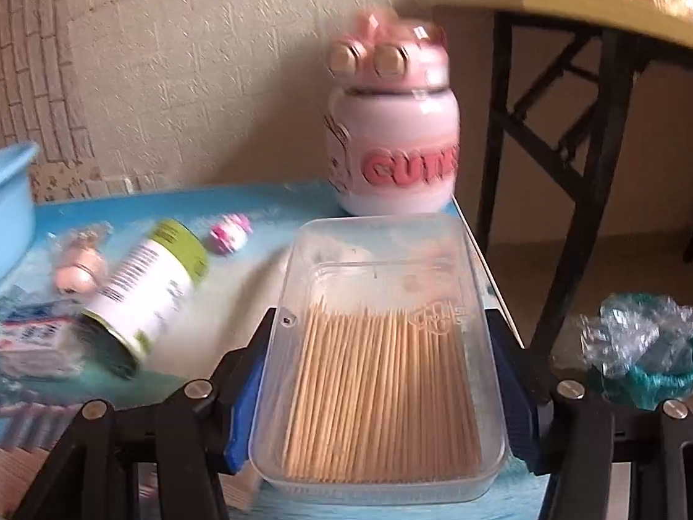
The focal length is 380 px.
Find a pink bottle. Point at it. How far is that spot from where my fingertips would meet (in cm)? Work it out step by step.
Where the fingertips would meet: at (385, 320), depth ≈ 12.9 cm
Pink bottle: at (393, 121), depth ≈ 25.3 cm
Ahead = object depth − fingertip depth = 25.3 − 12.9 = 12.4 cm
Right of the fingertips ≈ 0.6 cm
Down from the fingertips ≈ -10.1 cm
Straight-line distance = √(ahead² + right² + down²) = √(12.4² + 0.6² + (-10.1)²) = 16.0 cm
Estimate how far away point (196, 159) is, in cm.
87.5
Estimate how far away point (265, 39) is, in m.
0.743
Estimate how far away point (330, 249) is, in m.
0.160
